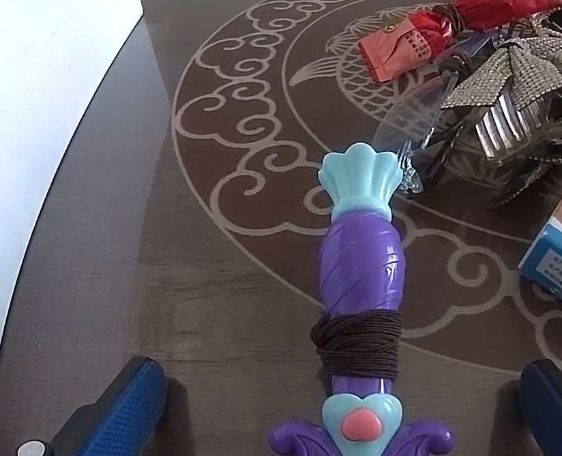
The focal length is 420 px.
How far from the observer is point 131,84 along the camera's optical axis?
216mm

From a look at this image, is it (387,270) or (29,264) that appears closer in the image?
(387,270)

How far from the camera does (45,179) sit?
169mm

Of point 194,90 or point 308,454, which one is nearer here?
point 308,454

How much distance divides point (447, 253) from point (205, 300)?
80 mm

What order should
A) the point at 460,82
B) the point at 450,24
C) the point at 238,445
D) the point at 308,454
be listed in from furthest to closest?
the point at 450,24
the point at 460,82
the point at 238,445
the point at 308,454

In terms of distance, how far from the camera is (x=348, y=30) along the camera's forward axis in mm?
226

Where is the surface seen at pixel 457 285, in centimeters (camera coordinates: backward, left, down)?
(-12.3, -5.5, 1.8)

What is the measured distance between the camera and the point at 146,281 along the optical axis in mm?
137

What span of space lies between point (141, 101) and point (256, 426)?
167mm

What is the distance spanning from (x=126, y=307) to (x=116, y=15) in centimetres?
20.2

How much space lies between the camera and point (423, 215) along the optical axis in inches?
5.52

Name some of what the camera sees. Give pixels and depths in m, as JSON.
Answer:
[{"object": "dark glossy table", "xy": [241, 56], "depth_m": 0.218}]

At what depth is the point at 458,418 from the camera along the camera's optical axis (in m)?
0.098

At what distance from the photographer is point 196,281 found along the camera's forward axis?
135 mm

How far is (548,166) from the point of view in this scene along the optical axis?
124mm

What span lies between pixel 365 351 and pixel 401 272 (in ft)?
0.071

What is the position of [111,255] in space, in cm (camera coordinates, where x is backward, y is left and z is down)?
(-14.6, 6.3, 1.0)
